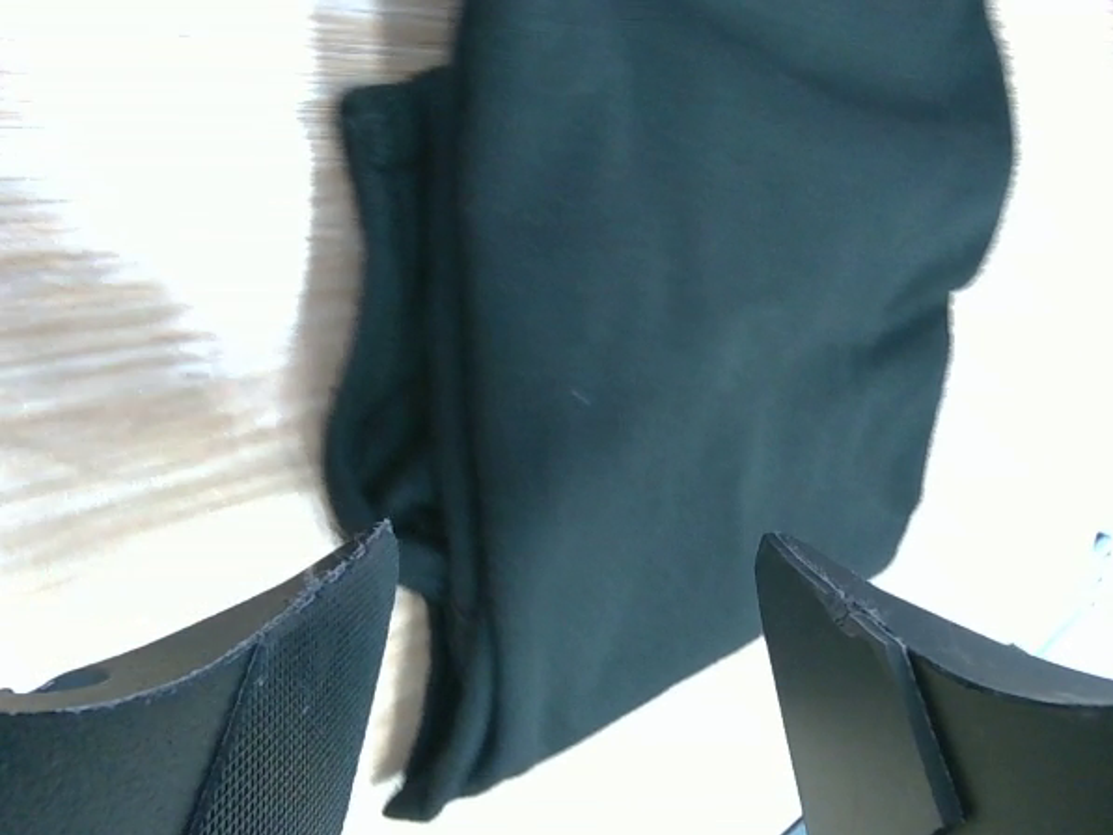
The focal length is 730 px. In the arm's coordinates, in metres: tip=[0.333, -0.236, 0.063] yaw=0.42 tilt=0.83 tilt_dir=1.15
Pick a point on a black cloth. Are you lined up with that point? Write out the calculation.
Black cloth: at (673, 232)
Where the gripper would land if lowered straight down: (522, 506)
Error right in the picture ~ 0.040 m
Error up in the picture ~ 0.058 m
Picture right, in the arm's axes = (cos(yaw), sin(yaw)) = (cos(0.42), sin(0.42)) = (0.913, 0.408)
Picture up, in the arm's axes = (-sin(yaw), cos(yaw)) = (-0.408, 0.913)
Move = error right * picture right + error up * picture up = 0.040 * (0.913, 0.408) + 0.058 * (-0.408, 0.913) = (0.013, 0.069) m
Goal = tip + move = (0.333, -0.236) + (0.013, 0.069) = (0.346, -0.167) m
Length of the move = sqrt(0.013**2 + 0.069**2) = 0.070 m
Lined up (within 0.02 m)? 0.070 >= 0.02, so no
